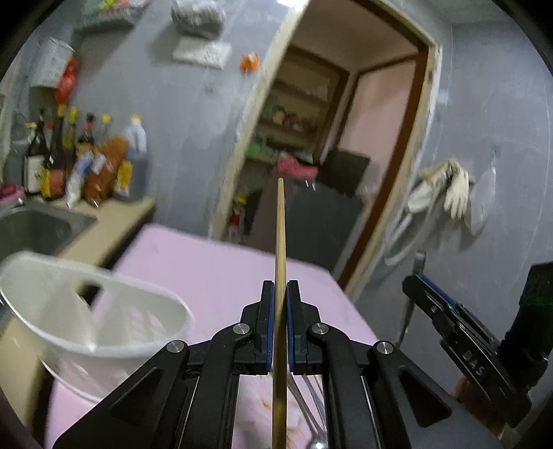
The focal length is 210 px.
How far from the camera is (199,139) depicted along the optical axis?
0.570 m

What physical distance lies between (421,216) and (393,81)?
1.083 m

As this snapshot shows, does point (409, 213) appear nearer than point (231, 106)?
No

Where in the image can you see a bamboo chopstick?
[281,242]

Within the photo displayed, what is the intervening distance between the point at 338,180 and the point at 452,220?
2.780 ft

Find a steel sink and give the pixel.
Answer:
(35, 228)

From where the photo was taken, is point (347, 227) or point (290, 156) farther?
point (290, 156)

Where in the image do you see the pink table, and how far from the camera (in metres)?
(214,266), 0.397 metres

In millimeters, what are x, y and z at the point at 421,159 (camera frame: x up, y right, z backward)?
(338, 657, -768)

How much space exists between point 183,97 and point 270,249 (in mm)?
964

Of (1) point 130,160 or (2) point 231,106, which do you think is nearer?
(1) point 130,160

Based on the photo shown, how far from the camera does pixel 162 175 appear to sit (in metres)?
0.584

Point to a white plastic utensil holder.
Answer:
(90,311)

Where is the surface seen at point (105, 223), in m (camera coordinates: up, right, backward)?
(0.023, -0.402, -0.375)

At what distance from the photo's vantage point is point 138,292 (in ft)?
0.449

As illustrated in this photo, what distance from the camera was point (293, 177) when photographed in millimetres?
1575

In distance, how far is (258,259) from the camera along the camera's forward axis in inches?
18.87

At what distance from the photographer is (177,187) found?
2.015 feet

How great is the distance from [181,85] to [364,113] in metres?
1.449

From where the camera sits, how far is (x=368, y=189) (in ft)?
4.052

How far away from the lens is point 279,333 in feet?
0.317
